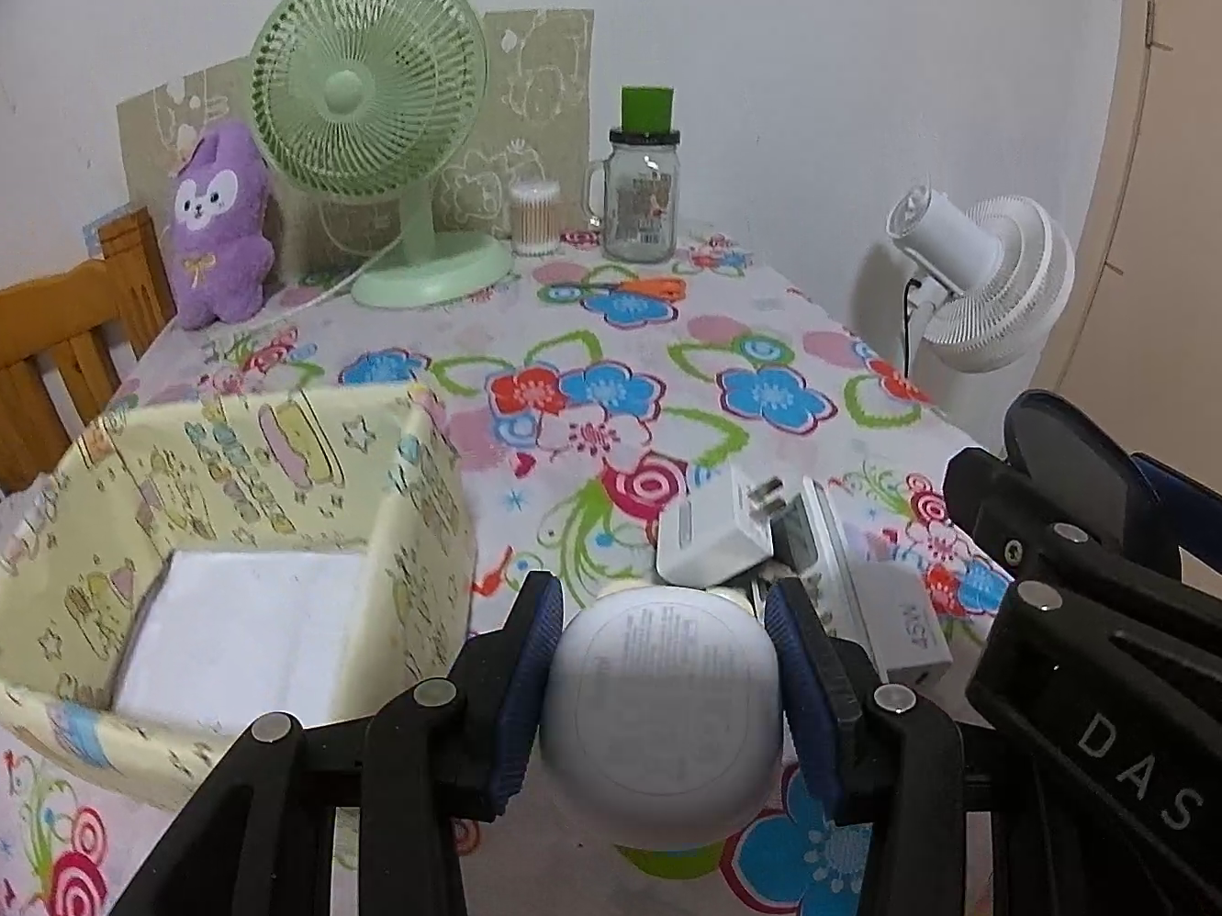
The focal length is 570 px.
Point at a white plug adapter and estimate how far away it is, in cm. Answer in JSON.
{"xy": [711, 530], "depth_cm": 23.2}
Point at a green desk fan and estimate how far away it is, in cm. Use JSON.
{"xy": [369, 62], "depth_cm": 31.1}
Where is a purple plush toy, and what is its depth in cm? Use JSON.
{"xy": [221, 257], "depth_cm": 43.2}
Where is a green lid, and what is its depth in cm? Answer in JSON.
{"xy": [644, 104], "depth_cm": 48.2}
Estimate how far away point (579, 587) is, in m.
0.254
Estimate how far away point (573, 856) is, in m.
0.157
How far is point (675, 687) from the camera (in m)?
0.094
